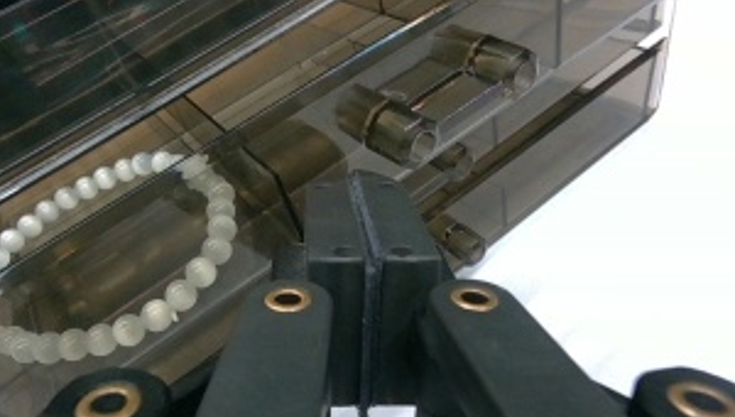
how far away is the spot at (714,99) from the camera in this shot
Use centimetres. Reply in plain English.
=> The spot at (714,99) is at a depth of 22.2 centimetres.
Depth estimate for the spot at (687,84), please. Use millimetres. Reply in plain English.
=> The spot at (687,84) is at a depth of 232 millimetres.
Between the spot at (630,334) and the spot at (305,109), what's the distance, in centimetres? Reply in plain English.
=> A string stretched from the spot at (630,334) to the spot at (305,109) would measure 11.2 centimetres.
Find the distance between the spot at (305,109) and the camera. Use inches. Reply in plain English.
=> From where the picture was taken, the spot at (305,109) is about 4.8 inches away.
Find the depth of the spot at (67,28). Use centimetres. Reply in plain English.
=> The depth of the spot at (67,28) is 18.6 centimetres.
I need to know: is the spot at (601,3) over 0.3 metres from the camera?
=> No.
